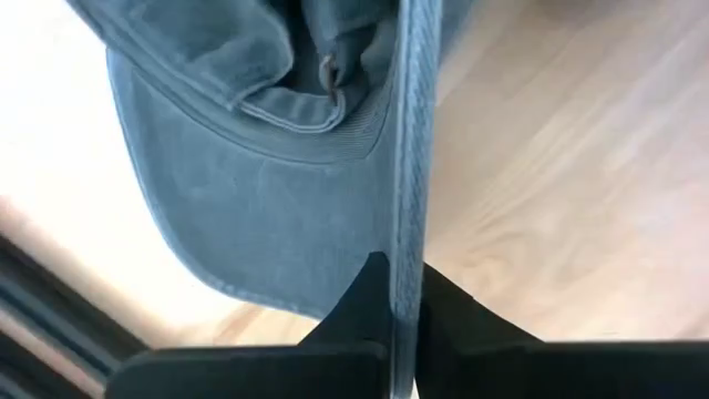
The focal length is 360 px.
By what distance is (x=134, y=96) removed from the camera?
176mm

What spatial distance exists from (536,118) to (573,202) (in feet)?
0.158

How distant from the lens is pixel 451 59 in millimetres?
174

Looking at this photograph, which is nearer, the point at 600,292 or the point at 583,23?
the point at 583,23

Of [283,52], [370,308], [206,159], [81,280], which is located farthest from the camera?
[81,280]

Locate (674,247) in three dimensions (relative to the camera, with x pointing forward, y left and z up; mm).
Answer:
(186, -167, -23)

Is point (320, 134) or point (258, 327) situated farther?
point (258, 327)

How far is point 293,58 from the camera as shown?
6.36 inches

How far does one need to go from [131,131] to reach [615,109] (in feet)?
0.791

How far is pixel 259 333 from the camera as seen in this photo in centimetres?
20.9

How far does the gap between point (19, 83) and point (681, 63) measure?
0.331m

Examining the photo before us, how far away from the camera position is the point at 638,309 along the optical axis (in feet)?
0.640

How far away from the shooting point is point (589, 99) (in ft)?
0.568

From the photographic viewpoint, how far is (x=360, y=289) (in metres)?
0.080

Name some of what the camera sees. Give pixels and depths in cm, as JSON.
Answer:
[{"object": "blue-grey hat", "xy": [267, 166], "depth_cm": 17.9}]

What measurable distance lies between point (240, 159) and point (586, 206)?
0.587ft

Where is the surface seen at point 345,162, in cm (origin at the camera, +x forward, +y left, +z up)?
(16.8, 0.6, 1.9)

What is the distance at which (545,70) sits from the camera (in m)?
0.172
